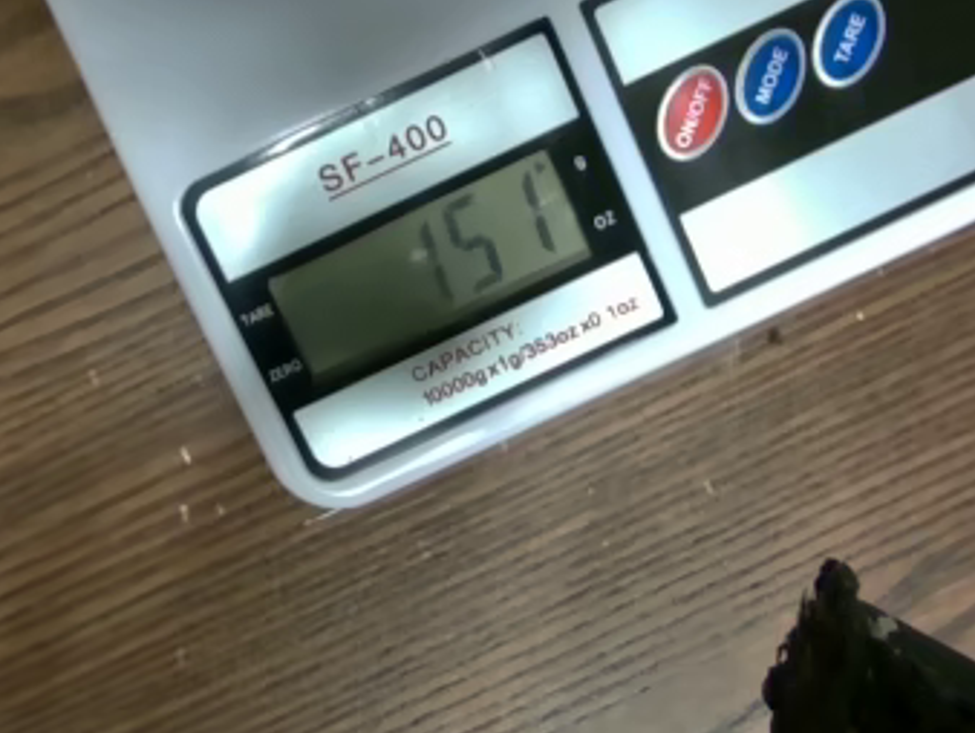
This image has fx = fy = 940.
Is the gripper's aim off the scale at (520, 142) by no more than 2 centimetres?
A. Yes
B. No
B
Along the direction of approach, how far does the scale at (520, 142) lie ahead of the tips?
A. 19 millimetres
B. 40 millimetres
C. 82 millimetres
C
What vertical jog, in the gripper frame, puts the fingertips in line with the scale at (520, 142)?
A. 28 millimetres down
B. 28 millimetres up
B
